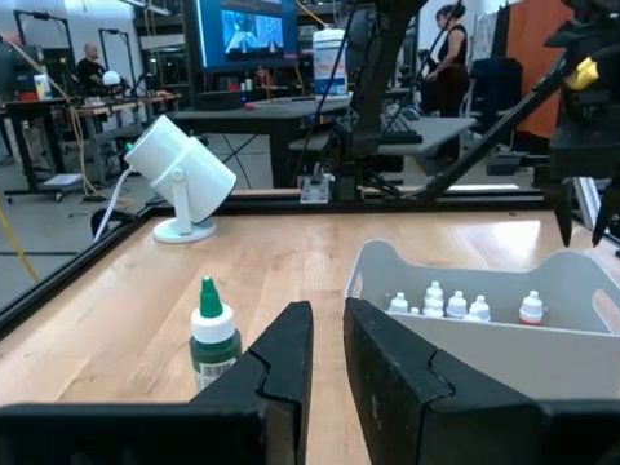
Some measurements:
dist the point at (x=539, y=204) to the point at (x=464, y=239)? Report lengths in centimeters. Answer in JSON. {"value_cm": 19.3}
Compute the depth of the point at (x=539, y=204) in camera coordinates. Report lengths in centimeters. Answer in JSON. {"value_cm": 71.6}
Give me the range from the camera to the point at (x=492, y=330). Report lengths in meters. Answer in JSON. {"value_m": 0.280}
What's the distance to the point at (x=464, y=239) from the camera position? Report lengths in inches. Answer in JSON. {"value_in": 24.4}
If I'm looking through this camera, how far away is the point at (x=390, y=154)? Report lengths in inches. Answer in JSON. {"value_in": 38.2}
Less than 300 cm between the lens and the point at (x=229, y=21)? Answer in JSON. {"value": true}
